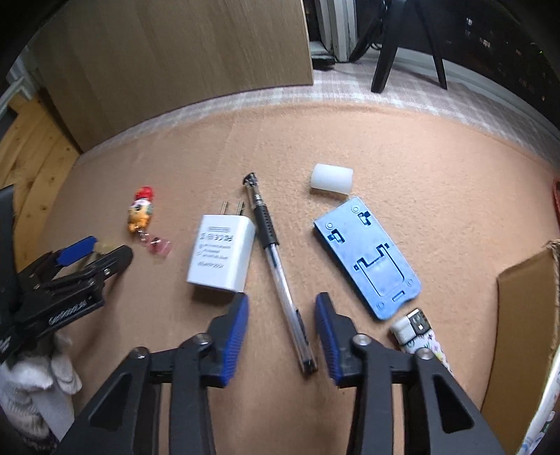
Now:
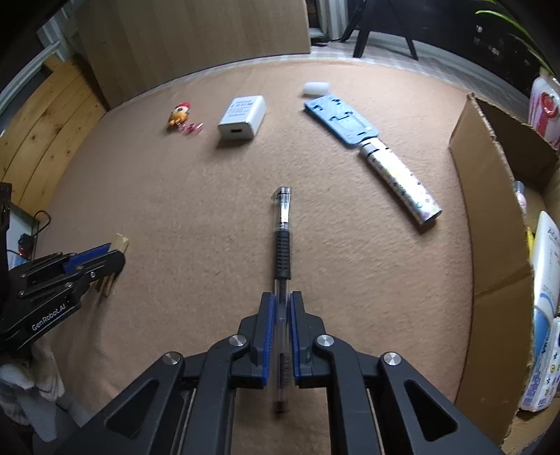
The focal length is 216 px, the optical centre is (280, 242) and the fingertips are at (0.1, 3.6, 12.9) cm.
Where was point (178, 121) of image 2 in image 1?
[138, 226]
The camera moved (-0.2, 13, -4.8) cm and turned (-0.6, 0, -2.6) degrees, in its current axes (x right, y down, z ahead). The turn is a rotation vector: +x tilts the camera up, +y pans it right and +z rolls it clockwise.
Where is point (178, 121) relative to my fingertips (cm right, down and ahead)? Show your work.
In image 1: (138, 226)
Lens distortion: too large to triangulate
Estimated depth ≈ 21.8 cm
Right of the camera ≈ -12.9 cm
Down from the camera ≈ -15.2 cm
From the fingertips = (right, down, depth) - fingertips = (-12.9, -15.2, 21.8) - (0.1, 3.6, 12.9) = (-13.0, -18.8, 8.9) cm
Between the fingers? no
